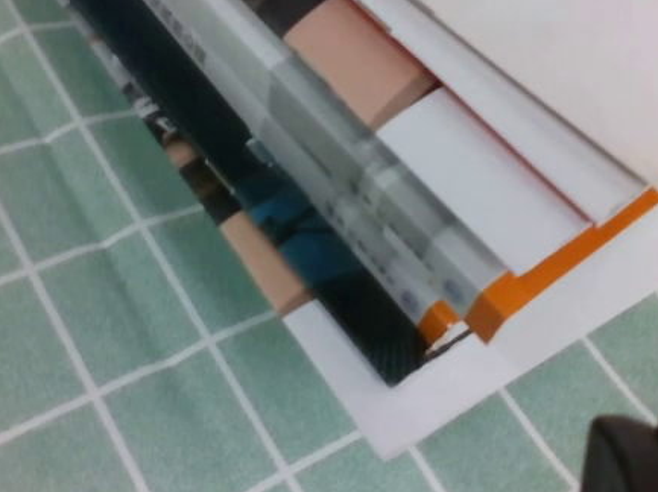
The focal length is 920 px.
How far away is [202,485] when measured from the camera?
0.26 metres

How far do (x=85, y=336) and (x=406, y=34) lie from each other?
139 millimetres

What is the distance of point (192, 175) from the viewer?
10.42 inches

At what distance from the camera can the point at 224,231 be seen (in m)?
0.26

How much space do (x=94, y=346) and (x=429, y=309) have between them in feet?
0.36

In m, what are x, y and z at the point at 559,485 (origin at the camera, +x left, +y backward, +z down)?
(-0.069, -0.285, 0.072)

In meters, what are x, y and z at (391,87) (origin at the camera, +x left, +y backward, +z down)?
(-0.014, -0.208, -0.036)

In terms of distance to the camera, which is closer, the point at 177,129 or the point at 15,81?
the point at 177,129

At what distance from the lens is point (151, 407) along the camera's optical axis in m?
0.27

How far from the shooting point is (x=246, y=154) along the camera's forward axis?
0.26 meters

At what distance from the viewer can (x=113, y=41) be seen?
0.930 ft

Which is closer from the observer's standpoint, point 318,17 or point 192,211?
point 318,17

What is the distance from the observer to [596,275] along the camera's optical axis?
26.5 centimetres

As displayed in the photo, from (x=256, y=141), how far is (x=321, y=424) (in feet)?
0.29

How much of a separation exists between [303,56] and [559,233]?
0.233 feet

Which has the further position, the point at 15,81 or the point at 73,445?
the point at 15,81

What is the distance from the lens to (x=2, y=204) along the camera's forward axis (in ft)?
0.99

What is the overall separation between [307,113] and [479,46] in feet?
0.14

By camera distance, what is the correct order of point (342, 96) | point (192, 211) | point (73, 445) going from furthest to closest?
point (192, 211) → point (73, 445) → point (342, 96)

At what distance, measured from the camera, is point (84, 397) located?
0.889 feet

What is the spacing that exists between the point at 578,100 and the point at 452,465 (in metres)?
0.12

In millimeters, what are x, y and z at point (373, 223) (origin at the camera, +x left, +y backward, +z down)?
(-11, -224, -5)

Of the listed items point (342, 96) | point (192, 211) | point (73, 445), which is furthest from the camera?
point (192, 211)
